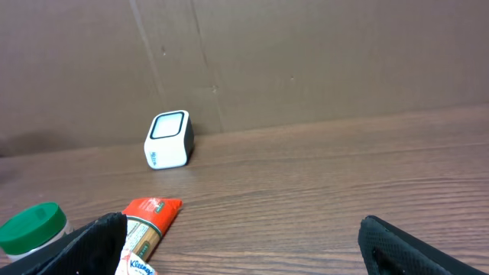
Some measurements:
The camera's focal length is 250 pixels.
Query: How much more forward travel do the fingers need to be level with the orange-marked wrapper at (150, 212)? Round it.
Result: 0.21 metres or so.
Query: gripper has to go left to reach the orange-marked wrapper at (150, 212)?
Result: yes
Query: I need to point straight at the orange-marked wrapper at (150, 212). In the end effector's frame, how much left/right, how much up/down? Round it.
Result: Move 0.13 metres left and 0.18 metres down.
